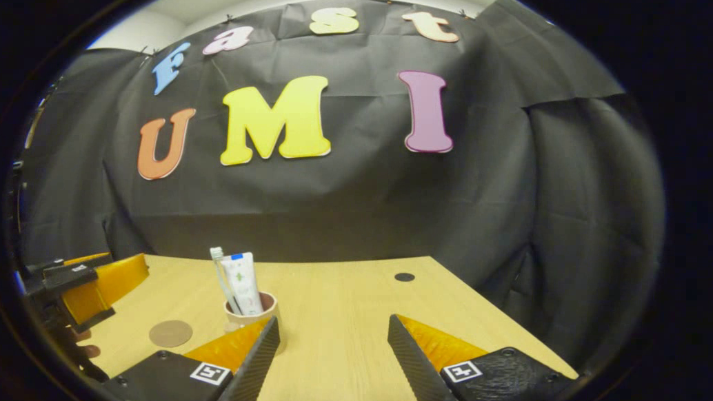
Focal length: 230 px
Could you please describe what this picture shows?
A gripper with two orange and black fingers faces a light wooden table holding a cup with a toothbrush and a tube in it, in front of a black cloth backdrop decorated with colourful letters, with another gripper partly visible at the left.
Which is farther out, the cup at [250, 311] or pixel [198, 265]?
pixel [198, 265]
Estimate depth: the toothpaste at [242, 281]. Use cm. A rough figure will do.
26
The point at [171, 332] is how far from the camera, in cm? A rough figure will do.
22
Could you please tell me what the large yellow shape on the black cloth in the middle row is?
It is the letter M.
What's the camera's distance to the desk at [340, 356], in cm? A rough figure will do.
25
